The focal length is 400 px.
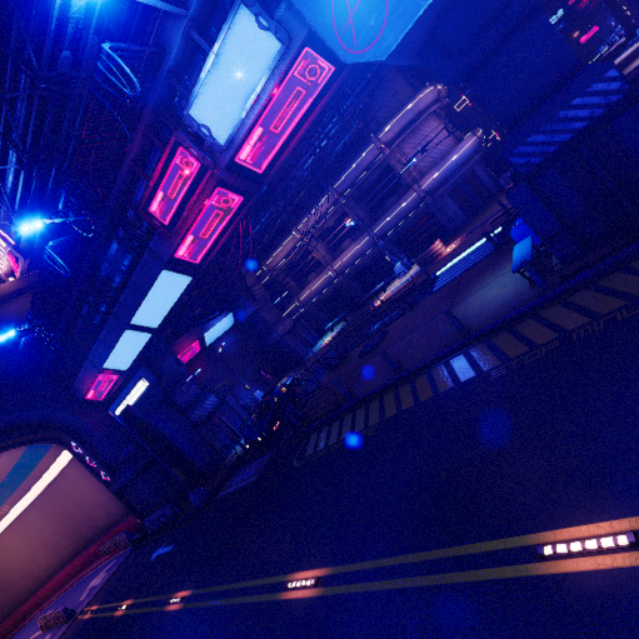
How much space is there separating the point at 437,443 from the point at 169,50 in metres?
13.2

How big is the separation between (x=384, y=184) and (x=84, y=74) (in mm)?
20795

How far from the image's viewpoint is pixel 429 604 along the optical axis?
621cm

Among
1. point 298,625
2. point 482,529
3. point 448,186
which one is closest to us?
point 482,529

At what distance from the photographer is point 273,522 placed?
1298 centimetres

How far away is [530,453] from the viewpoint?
7.39m

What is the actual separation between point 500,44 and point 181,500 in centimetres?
2773

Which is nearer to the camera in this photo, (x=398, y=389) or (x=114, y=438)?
(x=398, y=389)

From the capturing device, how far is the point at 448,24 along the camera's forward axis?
1097 cm

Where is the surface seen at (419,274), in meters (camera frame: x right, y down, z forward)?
(6.84, -3.03, 28.50)

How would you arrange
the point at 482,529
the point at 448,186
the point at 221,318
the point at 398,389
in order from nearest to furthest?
the point at 482,529 < the point at 398,389 < the point at 448,186 < the point at 221,318

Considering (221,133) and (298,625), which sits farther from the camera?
(221,133)

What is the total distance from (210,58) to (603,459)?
41.4 feet

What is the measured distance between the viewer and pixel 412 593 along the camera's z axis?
662cm

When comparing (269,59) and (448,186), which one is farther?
(448,186)

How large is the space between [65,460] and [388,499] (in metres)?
31.5

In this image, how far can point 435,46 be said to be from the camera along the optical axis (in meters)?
11.8

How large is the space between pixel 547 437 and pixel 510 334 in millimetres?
4812

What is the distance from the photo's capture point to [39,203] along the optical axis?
27291mm

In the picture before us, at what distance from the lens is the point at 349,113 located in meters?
22.9

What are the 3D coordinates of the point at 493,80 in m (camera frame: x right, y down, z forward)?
(4.78, -6.59, 11.84)

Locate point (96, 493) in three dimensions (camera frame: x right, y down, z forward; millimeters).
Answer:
(-17934, 14014, 30352)

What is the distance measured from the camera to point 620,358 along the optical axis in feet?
25.6
